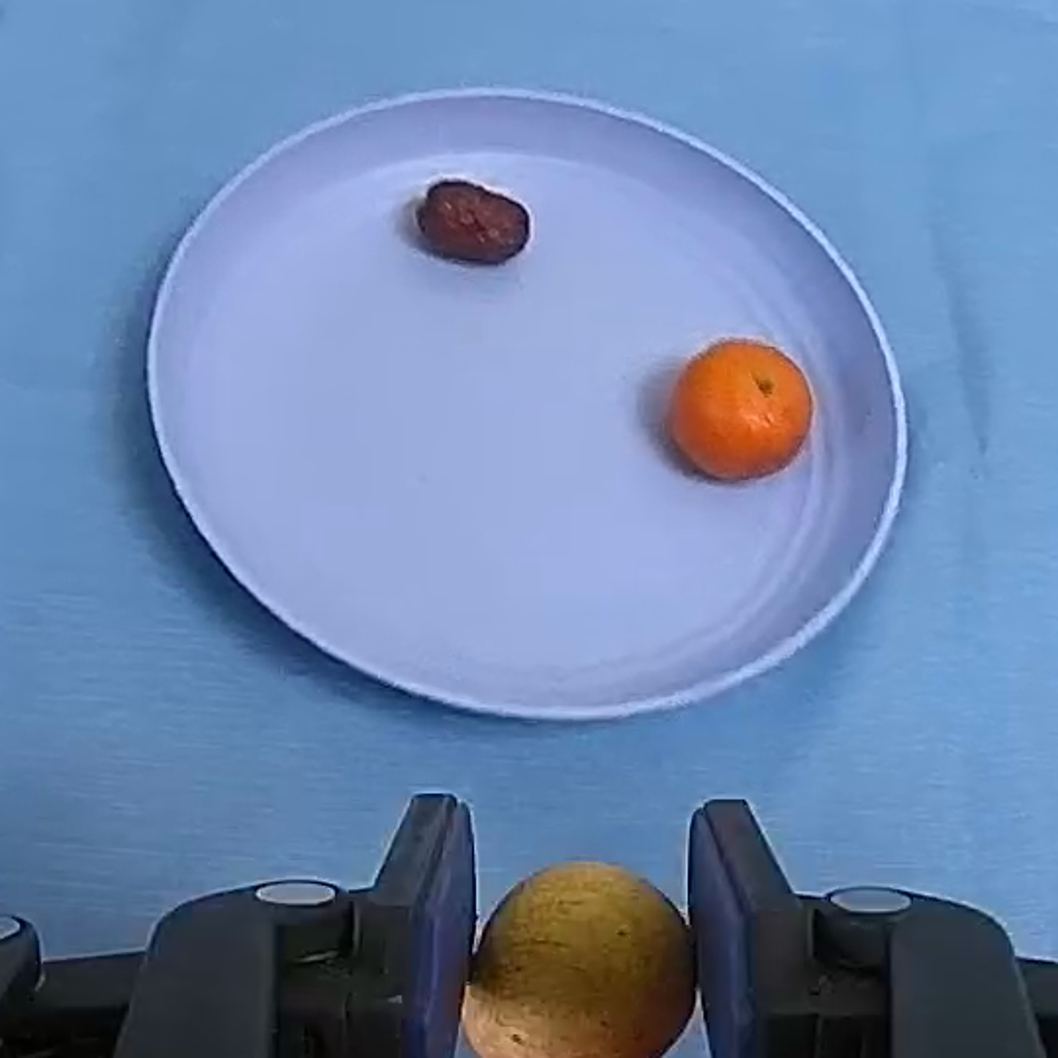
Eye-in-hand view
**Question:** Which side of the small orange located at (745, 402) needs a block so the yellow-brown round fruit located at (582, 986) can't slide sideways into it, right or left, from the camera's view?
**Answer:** left

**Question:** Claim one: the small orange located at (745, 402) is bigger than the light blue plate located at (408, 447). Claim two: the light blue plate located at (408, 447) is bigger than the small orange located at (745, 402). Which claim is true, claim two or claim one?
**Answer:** claim two

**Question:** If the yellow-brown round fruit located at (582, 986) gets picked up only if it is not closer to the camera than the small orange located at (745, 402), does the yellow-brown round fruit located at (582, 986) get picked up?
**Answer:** no

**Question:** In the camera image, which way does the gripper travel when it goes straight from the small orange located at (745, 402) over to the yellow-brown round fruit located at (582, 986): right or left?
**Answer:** left

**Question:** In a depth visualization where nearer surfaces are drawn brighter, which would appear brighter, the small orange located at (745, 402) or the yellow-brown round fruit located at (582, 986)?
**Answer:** the yellow-brown round fruit

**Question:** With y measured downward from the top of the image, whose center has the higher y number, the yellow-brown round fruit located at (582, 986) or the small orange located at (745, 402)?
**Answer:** the yellow-brown round fruit

